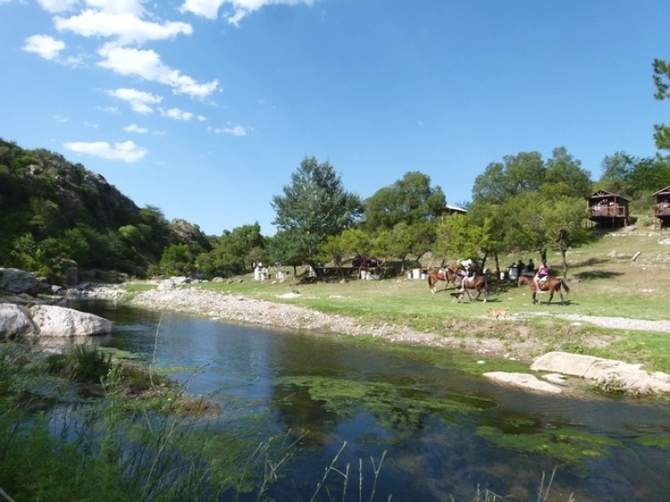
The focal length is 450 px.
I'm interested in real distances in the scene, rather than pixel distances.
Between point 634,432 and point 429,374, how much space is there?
6.77 m

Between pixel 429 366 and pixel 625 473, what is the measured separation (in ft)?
30.6

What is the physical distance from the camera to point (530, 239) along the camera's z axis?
1556 inches

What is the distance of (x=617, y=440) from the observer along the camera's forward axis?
10172mm

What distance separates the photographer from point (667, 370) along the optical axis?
49.7 feet

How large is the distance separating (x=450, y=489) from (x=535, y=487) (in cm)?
150

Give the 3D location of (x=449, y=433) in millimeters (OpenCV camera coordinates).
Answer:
(2635, 4218, 10414)

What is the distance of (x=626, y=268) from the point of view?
39.6 meters

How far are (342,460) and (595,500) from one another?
14.4 ft

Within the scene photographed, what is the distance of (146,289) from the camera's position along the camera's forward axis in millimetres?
58094

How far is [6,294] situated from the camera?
37.1 meters

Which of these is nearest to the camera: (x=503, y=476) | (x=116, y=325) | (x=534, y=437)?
(x=503, y=476)

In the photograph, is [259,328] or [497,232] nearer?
[259,328]

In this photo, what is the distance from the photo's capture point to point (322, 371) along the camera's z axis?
54.6ft

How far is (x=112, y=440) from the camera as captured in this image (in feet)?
12.4

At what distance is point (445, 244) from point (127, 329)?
2572cm

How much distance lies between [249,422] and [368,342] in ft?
43.1

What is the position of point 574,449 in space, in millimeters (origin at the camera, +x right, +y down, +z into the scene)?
(5057, 4207, 9555)

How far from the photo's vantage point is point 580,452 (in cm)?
945

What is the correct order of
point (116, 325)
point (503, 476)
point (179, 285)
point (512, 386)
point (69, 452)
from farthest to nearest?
point (179, 285)
point (116, 325)
point (512, 386)
point (503, 476)
point (69, 452)

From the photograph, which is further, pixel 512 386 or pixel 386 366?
pixel 386 366

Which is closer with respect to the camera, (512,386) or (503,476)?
(503,476)

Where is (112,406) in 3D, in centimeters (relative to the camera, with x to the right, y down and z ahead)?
(-198, 138, 402)
